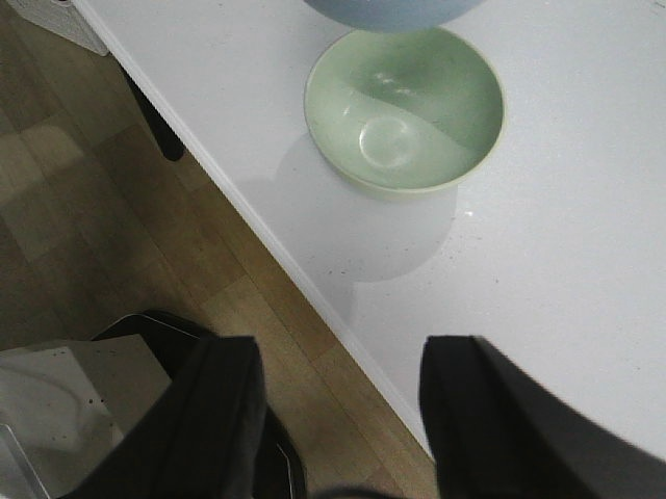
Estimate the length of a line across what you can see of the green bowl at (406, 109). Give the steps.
True size ≈ 13.0 cm
Edges: (305, 114), (503, 109)
Size in the image = √((503 − 305)² + (114 − 109)²) = 198 px
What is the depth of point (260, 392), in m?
0.11
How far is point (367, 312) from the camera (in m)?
0.35
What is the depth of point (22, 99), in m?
1.35
